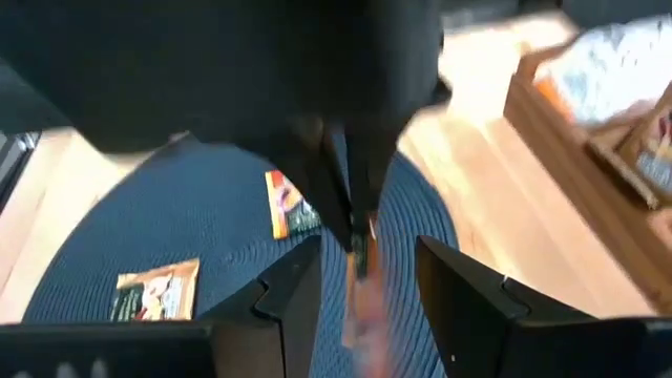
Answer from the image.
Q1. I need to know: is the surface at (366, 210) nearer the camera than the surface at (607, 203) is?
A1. yes

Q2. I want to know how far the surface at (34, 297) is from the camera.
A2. 308 mm

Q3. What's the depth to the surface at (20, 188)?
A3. 410 mm

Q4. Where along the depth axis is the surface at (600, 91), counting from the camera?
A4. 249 mm

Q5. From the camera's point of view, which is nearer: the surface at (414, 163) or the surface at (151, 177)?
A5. the surface at (414, 163)

